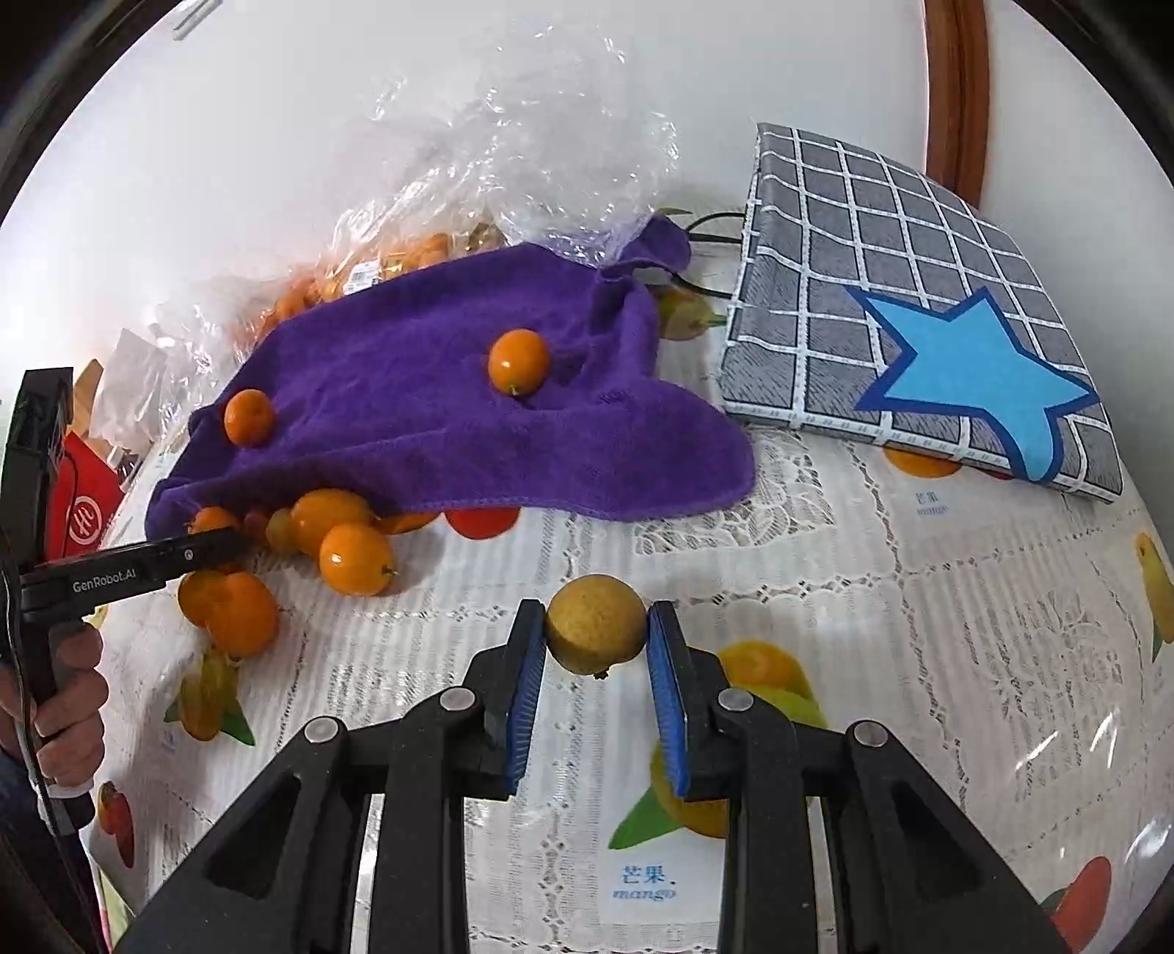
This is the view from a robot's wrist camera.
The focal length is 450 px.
Prompt: How far from the camera would you say the table cover is? Answer in cm. Tell me briefly.
Response: It's about 14.0 cm away.

Prompt: Could you tell me the width of the yellow-brown fruit? Answer in cm. Tell me briefly.
Response: Maybe 2.4 cm.

